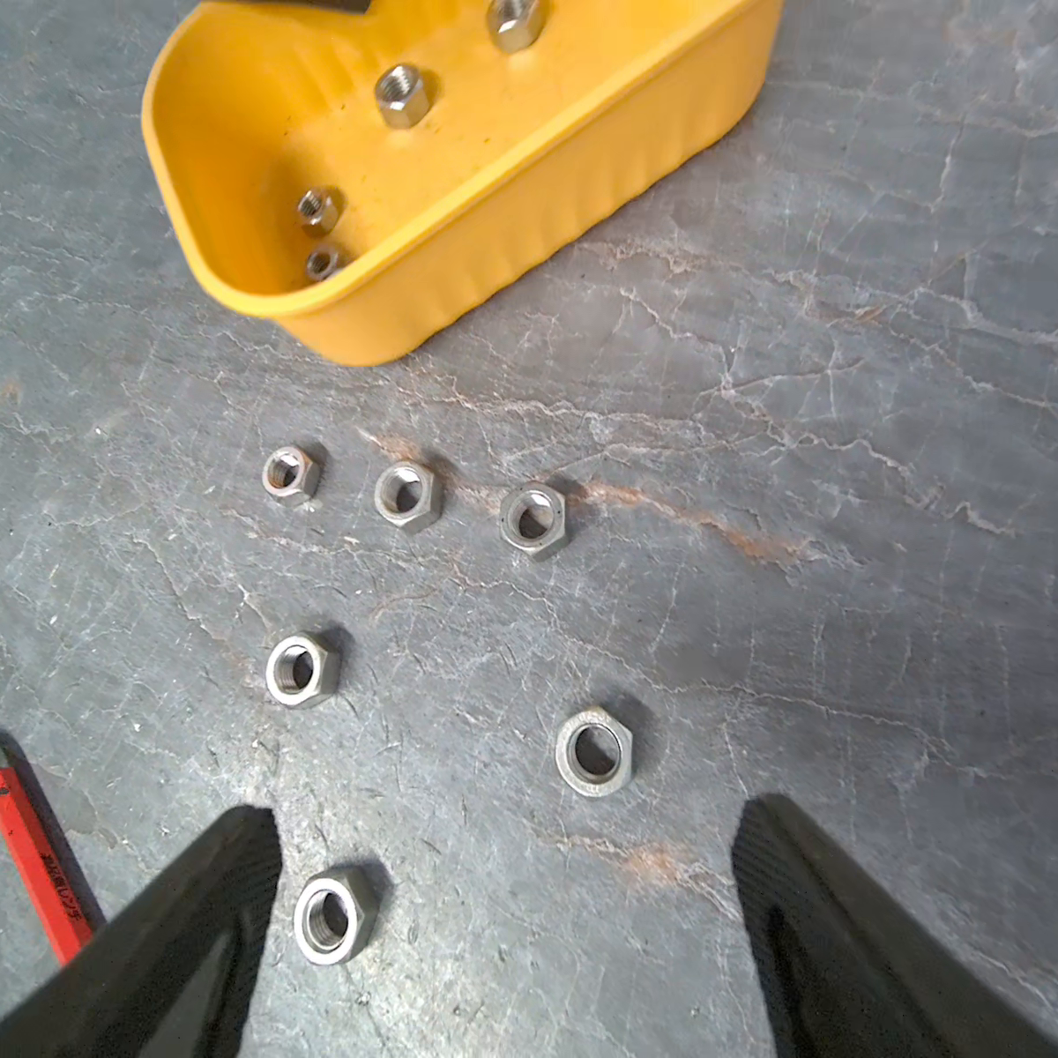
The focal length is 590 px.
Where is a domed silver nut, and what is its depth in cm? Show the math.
Position in the image: (339, 897)
Endpoints: (294, 916), (376, 916)
Size in the image = 376 - 294 = 82 px
True size ~ 2.8 cm
Depth = focal length * true size / size in the image = 590 * 2.8 / 82 = 20.1 cm
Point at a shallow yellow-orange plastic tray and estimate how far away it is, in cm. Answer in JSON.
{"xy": [556, 126], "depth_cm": 19.2}
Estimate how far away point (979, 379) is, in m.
0.197
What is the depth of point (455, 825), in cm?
20.2
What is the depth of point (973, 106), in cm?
22.5
